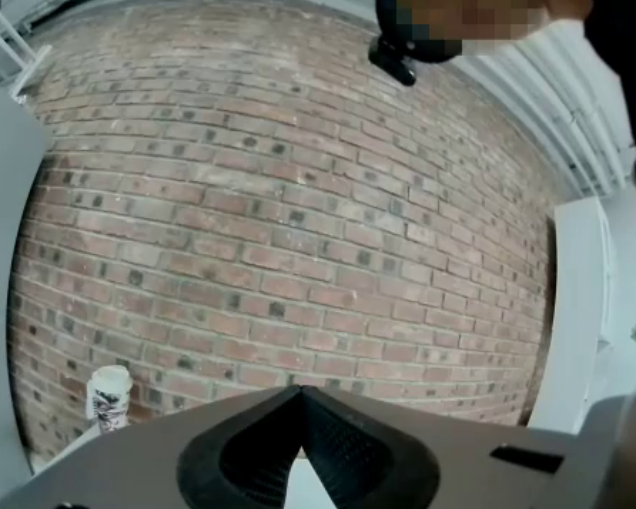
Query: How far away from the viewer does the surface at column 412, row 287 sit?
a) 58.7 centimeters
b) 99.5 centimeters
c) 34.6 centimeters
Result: a) 58.7 centimeters
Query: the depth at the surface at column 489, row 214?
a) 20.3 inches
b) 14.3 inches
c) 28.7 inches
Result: c) 28.7 inches
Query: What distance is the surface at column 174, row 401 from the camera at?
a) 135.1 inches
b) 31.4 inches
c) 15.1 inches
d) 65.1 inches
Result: c) 15.1 inches
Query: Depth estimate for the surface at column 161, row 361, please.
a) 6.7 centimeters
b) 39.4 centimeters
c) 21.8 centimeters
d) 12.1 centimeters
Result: b) 39.4 centimeters
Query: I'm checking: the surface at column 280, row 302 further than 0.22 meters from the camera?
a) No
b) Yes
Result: b) Yes
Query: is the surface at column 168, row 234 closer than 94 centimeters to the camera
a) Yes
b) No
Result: a) Yes
